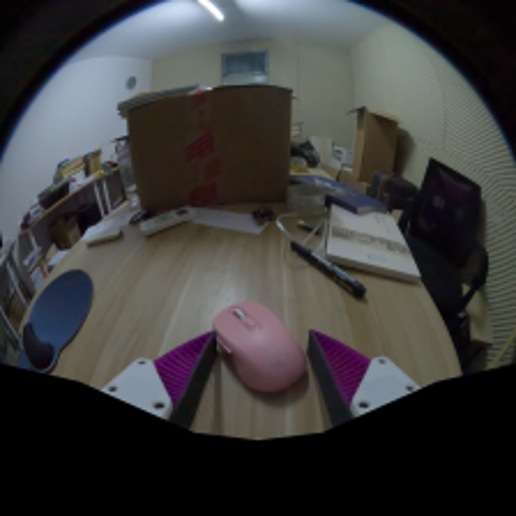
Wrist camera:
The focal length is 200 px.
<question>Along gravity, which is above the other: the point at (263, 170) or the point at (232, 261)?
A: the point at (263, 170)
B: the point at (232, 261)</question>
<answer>A: the point at (263, 170)</answer>
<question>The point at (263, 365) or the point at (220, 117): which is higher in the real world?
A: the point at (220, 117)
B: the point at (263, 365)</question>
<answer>A: the point at (220, 117)</answer>
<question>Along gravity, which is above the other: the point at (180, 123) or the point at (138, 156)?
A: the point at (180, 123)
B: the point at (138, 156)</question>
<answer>A: the point at (180, 123)</answer>
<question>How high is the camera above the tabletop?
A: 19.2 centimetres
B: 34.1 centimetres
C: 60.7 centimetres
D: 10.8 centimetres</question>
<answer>A: 19.2 centimetres</answer>
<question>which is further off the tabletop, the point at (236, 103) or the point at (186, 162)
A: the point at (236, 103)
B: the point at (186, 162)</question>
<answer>A: the point at (236, 103)</answer>
